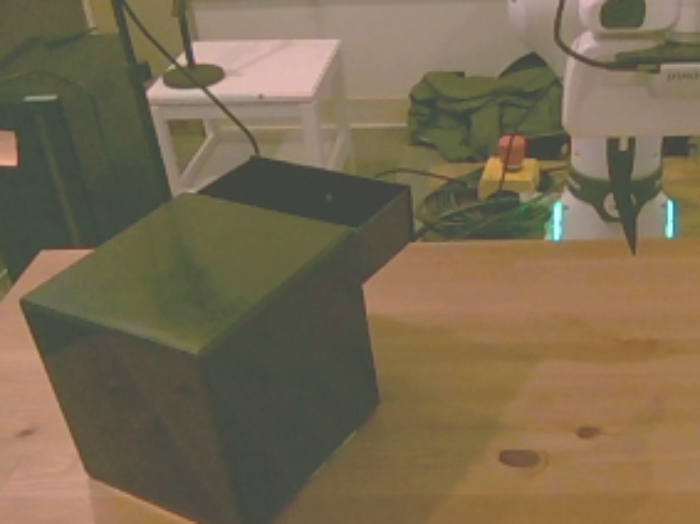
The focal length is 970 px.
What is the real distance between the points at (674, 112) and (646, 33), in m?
0.066
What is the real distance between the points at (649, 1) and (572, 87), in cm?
8.0
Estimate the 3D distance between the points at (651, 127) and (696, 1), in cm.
9.8
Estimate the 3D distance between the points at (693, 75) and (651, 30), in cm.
5.2
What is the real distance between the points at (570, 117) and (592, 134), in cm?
2.2
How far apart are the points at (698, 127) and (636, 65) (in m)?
0.065
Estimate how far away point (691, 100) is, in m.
0.699
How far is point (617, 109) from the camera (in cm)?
70.6
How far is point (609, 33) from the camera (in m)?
0.668
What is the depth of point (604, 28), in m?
0.667
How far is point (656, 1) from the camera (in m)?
0.653
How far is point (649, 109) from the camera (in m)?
0.704
